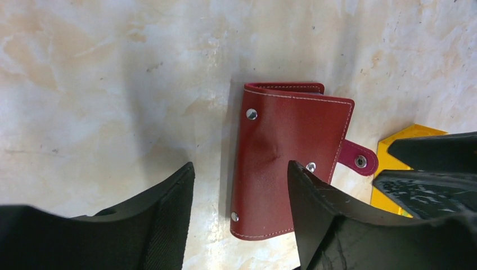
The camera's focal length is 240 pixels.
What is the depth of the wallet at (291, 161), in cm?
16.2
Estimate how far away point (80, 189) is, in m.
0.126
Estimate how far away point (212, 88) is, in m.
0.142
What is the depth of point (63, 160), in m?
0.118
